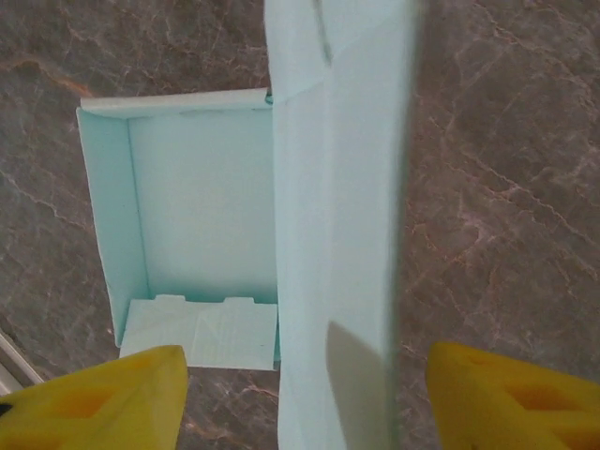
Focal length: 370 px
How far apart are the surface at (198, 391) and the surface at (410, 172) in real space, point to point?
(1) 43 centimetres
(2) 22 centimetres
2
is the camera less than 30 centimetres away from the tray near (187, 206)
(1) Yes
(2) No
1
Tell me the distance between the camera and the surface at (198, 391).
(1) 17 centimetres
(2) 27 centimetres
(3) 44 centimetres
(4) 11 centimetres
2
